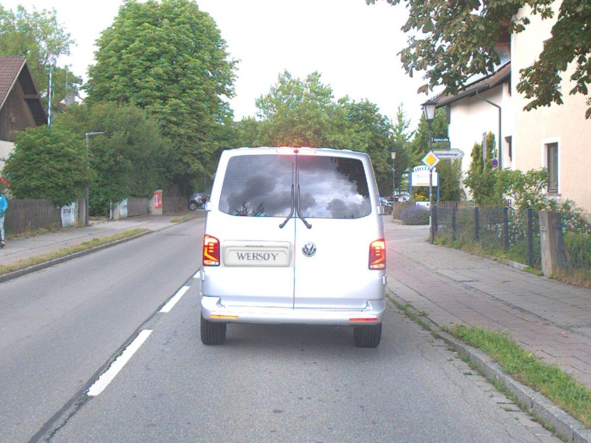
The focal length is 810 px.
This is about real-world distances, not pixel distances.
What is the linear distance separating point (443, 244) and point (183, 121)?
32587mm

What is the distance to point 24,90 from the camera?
4959 centimetres

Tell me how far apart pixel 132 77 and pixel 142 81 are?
1.01 metres

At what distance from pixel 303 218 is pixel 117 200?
34813 millimetres

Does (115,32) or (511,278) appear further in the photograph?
(115,32)

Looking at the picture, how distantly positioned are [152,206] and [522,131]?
101 feet

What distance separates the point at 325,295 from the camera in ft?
24.8

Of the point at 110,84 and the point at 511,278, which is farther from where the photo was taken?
the point at 110,84

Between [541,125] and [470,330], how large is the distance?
53.8 ft

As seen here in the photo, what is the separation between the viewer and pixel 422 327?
9621 mm

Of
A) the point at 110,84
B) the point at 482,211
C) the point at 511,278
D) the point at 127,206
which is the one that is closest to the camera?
the point at 511,278

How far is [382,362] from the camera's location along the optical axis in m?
7.60

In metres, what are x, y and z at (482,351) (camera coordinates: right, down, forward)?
(1.75, 1.16, 7.63)

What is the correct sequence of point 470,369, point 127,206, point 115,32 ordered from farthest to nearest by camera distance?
1. point 115,32
2. point 127,206
3. point 470,369

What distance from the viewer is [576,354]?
24.3 ft

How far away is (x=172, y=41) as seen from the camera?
53926mm

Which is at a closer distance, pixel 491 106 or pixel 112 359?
pixel 112 359

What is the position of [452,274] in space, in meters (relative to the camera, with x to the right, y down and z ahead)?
(2.99, 0.97, 15.48)

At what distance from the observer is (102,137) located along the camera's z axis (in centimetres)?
3982

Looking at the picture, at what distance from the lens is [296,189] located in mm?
7614

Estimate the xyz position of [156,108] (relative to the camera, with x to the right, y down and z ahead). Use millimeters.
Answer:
(-8965, -6971, 51732)

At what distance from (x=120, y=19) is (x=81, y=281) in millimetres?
47811

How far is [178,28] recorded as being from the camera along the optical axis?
5551 cm
